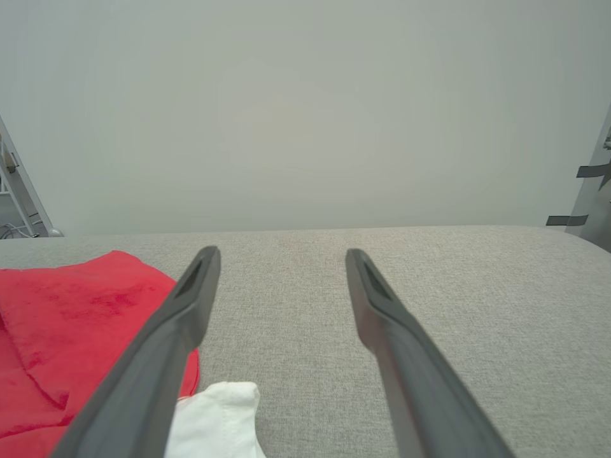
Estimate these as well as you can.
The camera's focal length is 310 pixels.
Is pixel (291,324) located more distant from the camera compared to pixel (557,227)? True or false? -> false
How much farther from the camera is pixel (61,117) than pixel (415,247)? -> roughly 212mm
pixel (449,44) further than 300mm from cam
True or false? -> true
What's the difference between how far pixel (348,193) is and how far pixel (285,238) is from the camera? -> roughly 186mm
Please give distance of pixel (285,238) from pixel (348,193). -> roughly 232mm
